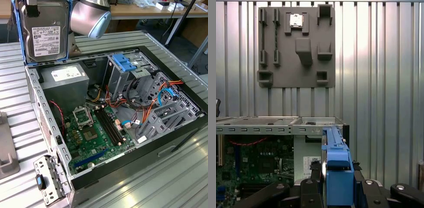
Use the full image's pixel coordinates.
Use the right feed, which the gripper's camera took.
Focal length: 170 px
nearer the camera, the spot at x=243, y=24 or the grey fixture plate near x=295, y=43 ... grey fixture plate near x=295, y=43
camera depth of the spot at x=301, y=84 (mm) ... 470
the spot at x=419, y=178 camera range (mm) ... 471
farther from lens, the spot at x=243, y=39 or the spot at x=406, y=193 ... spot at x=243, y=39
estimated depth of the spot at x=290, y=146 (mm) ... 459
